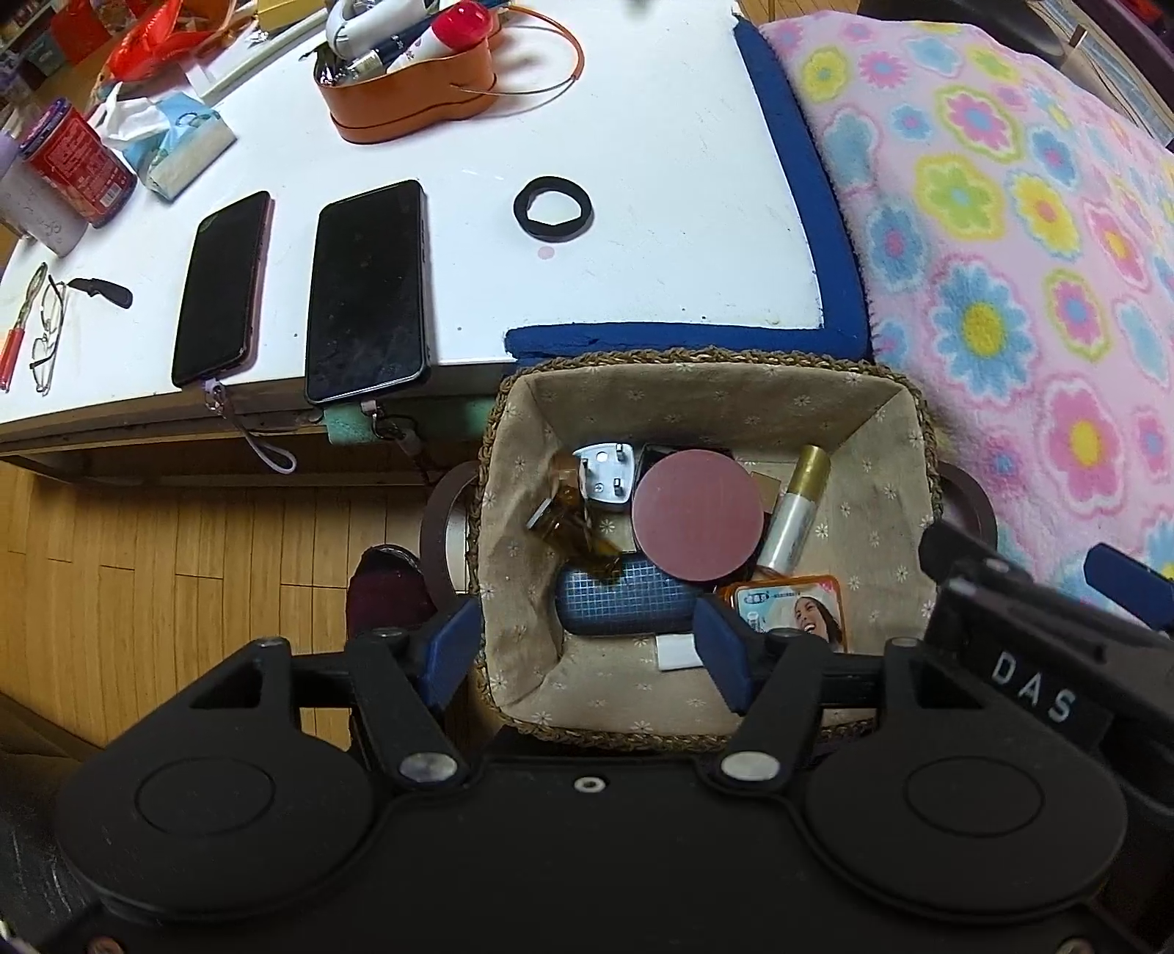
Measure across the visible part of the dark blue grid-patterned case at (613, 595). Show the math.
Actual size ~ 8.4 cm
Edge pixels: (554, 599), (702, 590)
Size in the image = sqrt((702 - 554)**2 + (599 - 590)**2) = 148 px
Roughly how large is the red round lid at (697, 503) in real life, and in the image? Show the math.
Actual size ~ 7.2 cm
Edge pixels: (697, 450), (697, 581)
Size in the image = 581 - 450 = 131 px
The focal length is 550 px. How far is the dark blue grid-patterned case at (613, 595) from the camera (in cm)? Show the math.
Depth = focal length * actual size / size in the image = 550 * 8.4 / 148 = 31.2 cm
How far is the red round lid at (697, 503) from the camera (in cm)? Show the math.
Depth = focal length * actual size / size in the image = 550 * 7.2 / 131 = 30.2 cm
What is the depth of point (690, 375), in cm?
26.9
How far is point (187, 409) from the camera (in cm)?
33.8
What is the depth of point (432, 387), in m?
0.319
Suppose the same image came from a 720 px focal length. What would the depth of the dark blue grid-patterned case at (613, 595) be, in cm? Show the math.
Depth = focal length * actual size / size in the image = 720 * 8.4 / 148 = 40.9 cm
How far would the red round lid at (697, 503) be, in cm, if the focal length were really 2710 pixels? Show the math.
Depth = focal length * actual size / size in the image = 2710 * 7.2 / 131 = 148.9 cm
